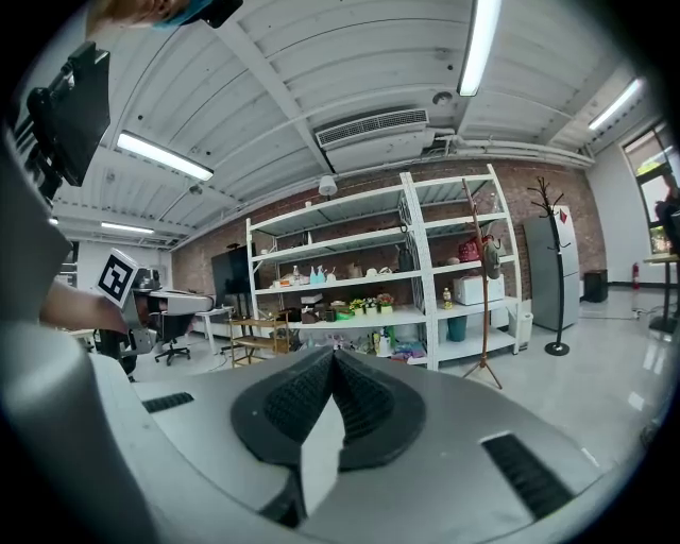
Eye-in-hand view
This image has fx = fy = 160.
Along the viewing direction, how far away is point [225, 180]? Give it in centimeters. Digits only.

220

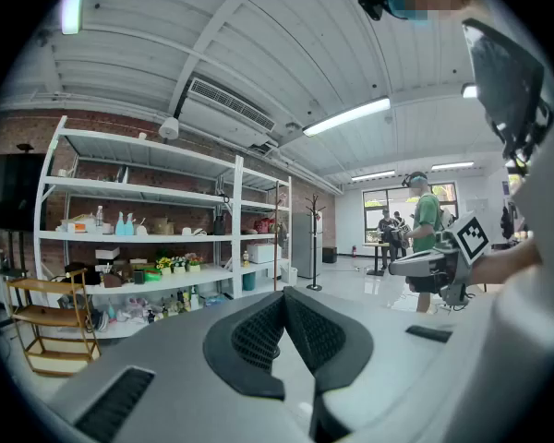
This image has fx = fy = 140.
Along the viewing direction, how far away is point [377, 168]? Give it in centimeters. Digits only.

355

